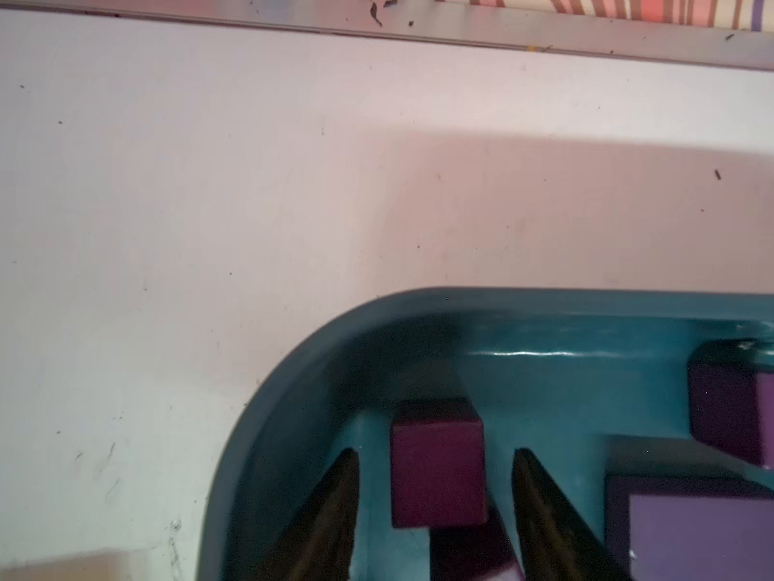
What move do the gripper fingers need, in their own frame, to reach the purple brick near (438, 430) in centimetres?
0.1 cm right, 0.3 cm up and 1.1 cm forward
